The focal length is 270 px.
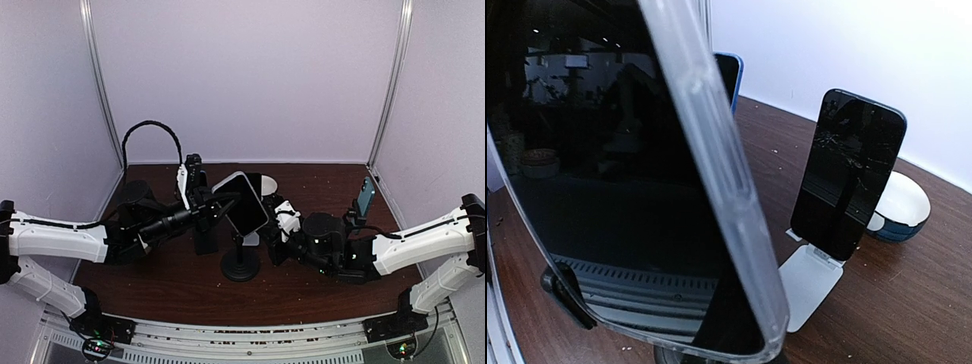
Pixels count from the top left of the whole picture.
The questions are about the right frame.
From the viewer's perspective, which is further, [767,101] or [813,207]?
[767,101]

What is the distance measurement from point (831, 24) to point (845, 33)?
39 mm

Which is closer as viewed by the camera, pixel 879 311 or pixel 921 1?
pixel 879 311

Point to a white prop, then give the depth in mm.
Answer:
[809,279], 294 mm

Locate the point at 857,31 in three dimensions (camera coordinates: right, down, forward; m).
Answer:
(0.270, -0.316, 0.461)

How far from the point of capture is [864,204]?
0.198m

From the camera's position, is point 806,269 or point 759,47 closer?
point 806,269

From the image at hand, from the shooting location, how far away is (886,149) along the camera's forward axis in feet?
0.567

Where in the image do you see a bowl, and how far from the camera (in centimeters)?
(900, 208), 34.6 centimeters

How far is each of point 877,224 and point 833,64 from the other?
1.321 feet

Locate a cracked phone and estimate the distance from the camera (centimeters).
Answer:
(846, 176), 20.4 centimeters

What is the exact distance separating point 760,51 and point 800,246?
0.538 m

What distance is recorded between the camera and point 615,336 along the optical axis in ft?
0.804

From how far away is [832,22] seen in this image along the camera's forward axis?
48.8 cm

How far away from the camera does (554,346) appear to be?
22.3 centimetres

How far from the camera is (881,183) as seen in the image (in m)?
0.183

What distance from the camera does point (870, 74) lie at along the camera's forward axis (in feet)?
1.608

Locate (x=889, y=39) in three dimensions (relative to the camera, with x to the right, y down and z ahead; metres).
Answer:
(0.324, -0.286, 0.422)

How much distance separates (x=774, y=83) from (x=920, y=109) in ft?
1.237

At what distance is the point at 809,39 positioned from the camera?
550mm
